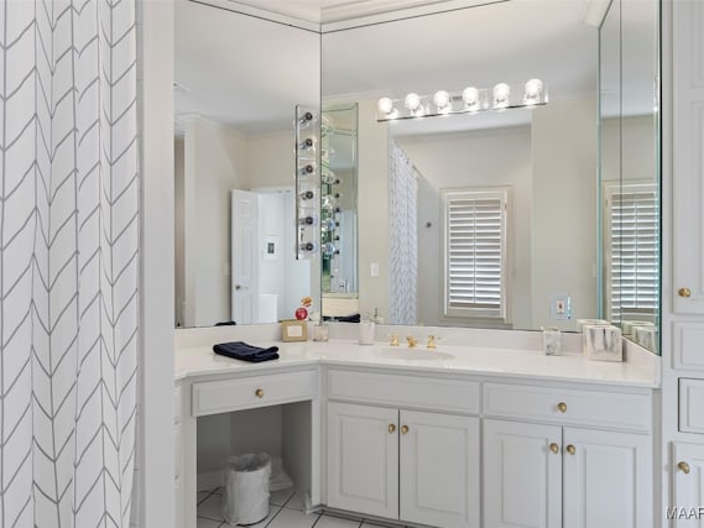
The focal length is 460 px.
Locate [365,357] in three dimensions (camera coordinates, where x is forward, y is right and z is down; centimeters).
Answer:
(229, 7, 47)

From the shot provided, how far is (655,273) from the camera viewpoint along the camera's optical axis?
1811mm

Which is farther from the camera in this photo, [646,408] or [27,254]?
[646,408]

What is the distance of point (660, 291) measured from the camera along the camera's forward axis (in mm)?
1740

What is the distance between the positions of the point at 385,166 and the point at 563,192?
1011 millimetres

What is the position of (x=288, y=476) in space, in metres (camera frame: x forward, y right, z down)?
(2.66, -0.37, 1.23)

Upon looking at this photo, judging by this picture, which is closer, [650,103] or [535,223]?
[650,103]

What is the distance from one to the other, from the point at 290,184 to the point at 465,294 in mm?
1249

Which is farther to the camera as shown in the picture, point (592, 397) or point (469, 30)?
point (469, 30)

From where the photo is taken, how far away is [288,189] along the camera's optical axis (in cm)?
285

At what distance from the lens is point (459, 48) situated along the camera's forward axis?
8.61ft

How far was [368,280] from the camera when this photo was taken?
2796 mm

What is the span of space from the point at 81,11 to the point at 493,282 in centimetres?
229

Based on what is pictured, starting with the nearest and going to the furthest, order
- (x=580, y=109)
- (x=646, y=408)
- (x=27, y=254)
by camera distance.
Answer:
(x=27, y=254), (x=646, y=408), (x=580, y=109)

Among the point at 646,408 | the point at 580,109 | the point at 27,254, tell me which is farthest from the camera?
the point at 580,109

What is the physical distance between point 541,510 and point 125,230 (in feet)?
6.48

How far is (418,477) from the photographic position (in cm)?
210

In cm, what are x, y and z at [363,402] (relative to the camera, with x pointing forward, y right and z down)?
(219, 5, 66)

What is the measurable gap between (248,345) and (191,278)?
51cm

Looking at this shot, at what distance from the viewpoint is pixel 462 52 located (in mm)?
2626

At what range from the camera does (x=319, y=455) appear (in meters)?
2.28

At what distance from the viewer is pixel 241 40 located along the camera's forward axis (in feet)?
8.85

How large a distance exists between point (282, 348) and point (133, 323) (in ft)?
6.18
